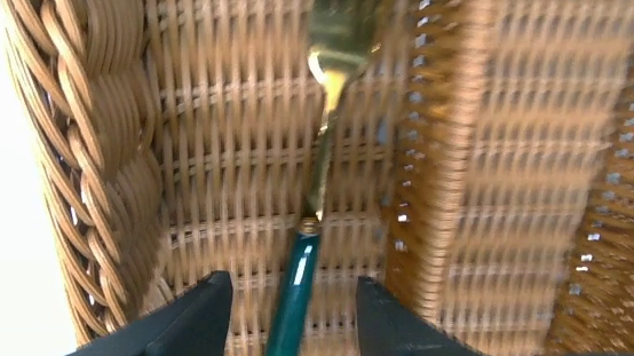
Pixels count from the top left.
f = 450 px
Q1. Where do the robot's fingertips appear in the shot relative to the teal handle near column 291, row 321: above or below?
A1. above

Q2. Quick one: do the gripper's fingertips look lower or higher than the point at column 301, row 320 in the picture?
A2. higher

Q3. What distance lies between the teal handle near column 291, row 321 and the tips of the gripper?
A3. ~3.6 centimeters

